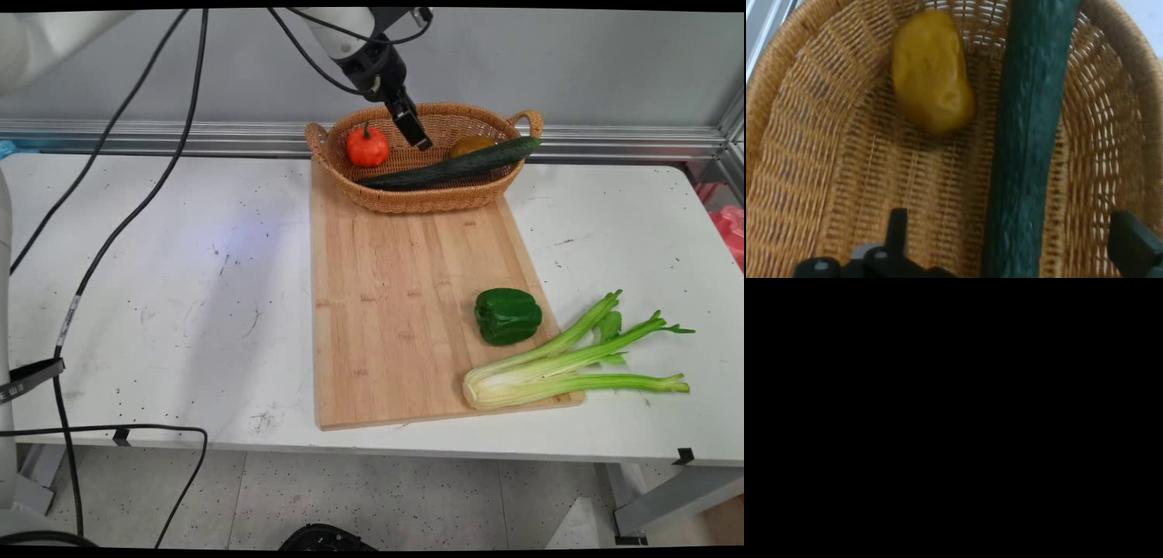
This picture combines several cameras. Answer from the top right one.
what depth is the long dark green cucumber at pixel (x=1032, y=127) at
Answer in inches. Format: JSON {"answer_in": 10.5}
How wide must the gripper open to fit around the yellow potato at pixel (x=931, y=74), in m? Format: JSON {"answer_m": 0.054}
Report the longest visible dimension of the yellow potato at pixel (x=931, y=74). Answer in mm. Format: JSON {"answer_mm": 89}
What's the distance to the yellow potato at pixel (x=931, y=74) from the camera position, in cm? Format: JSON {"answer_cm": 31.4}
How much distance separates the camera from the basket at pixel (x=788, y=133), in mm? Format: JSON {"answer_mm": 321}
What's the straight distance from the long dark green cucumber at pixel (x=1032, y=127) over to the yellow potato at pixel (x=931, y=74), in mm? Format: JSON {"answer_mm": 85}
